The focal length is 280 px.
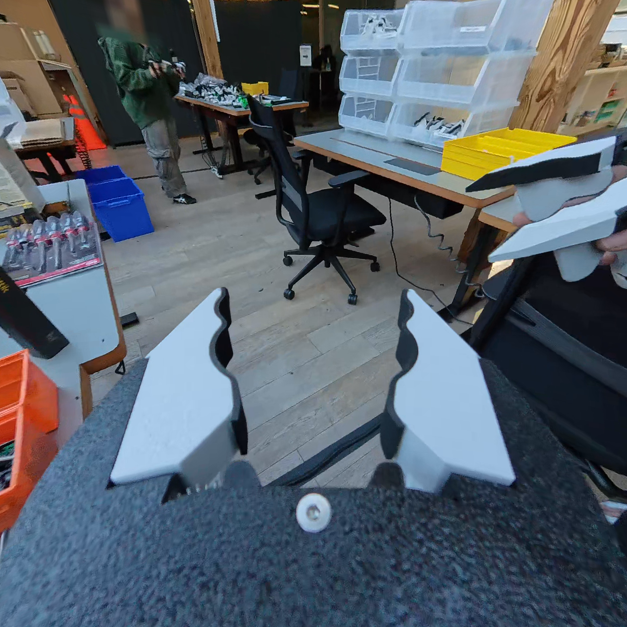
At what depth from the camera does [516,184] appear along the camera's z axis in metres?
0.261

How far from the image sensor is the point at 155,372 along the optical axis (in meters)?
0.084

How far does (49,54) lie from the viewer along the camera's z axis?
4334 millimetres

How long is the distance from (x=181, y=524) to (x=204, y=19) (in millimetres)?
5941

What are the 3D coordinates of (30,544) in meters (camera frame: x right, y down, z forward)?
(-0.049, 0.040, 0.049)

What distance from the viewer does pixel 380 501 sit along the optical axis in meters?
0.051

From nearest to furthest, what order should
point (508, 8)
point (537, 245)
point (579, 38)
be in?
point (537, 245)
point (508, 8)
point (579, 38)

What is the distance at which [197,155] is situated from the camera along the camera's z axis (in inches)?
174.20

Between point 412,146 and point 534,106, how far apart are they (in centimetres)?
58.6

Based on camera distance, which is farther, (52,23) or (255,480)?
(52,23)

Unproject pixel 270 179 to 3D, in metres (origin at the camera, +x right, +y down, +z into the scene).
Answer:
(-0.522, -1.640, 3.507)

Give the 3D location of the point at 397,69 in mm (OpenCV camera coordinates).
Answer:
(401, -1151, 1357)

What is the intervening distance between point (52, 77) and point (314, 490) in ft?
21.940

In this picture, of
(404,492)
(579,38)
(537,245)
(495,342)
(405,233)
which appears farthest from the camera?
(405,233)

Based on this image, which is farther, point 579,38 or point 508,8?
point 579,38

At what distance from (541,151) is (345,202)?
2.517 feet

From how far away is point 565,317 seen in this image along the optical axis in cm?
61.0

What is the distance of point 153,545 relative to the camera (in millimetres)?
45

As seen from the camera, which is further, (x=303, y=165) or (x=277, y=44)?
(x=277, y=44)

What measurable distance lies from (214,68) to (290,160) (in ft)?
15.217

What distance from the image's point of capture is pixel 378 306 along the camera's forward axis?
5.625 feet

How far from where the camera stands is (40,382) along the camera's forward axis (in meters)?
0.396

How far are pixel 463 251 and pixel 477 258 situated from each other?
66.5cm
